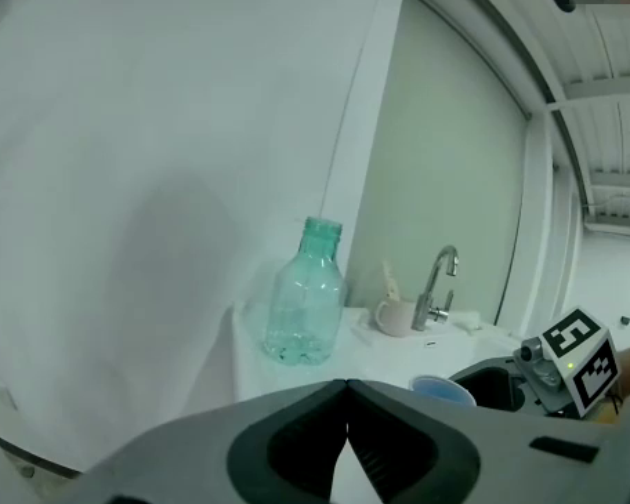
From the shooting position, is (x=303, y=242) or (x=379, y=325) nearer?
(x=303, y=242)

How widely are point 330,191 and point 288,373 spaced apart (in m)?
0.389

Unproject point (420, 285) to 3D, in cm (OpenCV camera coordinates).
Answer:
(44.7, 13.5, 80.3)

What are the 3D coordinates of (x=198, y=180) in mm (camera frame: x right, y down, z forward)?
(-235, -147, 396)

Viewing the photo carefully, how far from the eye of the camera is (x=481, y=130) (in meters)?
0.902

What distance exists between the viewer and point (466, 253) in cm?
91.8

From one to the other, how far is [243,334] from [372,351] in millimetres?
265

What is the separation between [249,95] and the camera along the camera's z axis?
40.6cm

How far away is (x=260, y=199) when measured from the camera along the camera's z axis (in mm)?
438

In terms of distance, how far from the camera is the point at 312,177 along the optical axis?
0.467m

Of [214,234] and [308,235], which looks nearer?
[308,235]

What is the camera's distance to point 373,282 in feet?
2.318

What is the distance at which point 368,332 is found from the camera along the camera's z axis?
48.3cm

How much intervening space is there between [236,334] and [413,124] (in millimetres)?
920

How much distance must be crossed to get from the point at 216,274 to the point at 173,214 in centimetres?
14.7

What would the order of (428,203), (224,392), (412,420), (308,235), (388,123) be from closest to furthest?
(412,420)
(308,235)
(224,392)
(388,123)
(428,203)

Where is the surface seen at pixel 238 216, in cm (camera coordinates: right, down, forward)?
(-15.8, -7.5, 42.6)

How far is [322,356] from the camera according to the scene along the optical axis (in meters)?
0.333

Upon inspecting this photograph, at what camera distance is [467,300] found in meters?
0.970

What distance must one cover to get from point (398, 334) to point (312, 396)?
0.474m

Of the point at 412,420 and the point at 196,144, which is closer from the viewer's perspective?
the point at 412,420

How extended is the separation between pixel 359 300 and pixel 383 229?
0.861 feet

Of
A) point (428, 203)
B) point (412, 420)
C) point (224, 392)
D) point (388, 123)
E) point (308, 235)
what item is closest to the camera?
point (412, 420)
